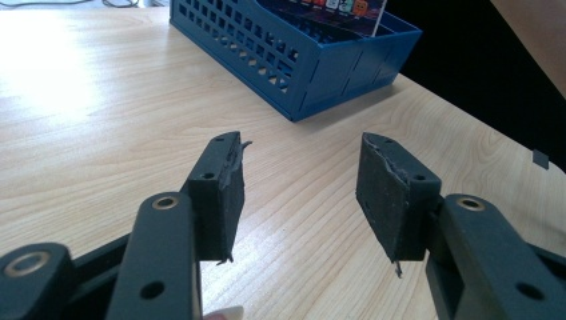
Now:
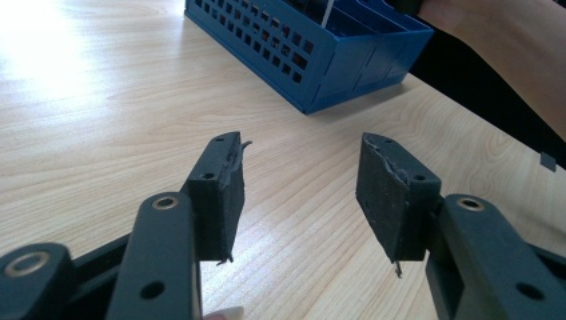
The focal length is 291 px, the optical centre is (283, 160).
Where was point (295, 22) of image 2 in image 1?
[279, 29]
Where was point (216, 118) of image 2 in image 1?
[202, 130]
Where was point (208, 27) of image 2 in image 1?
[194, 35]
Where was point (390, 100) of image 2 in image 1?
[380, 103]
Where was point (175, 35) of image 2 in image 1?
[160, 45]
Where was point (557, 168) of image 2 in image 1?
[550, 166]
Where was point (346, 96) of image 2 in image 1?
[335, 101]
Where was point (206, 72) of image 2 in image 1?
[191, 83]
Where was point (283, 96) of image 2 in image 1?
[271, 104]
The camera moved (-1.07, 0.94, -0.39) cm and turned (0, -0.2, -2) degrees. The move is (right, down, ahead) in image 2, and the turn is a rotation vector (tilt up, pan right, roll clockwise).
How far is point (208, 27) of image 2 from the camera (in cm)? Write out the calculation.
Same point in image 1: (194, 35)
Lens distortion: small
Corrected for the turn = (194, 35) rotated by (0, 0.2, 2) degrees = (200, 32)
Disparity in x = 200 - 208 = -8 px, too small to triangulate
Depth ≈ 39.1 cm
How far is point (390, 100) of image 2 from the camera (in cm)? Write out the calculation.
Same point in image 1: (380, 103)
Lens distortion: small
Corrected for the turn = (380, 103) rotated by (0, 0.2, 2) degrees = (383, 106)
Disparity in x = 383 - 390 = -7 px, too small to triangulate
Depth ≈ 41.6 cm
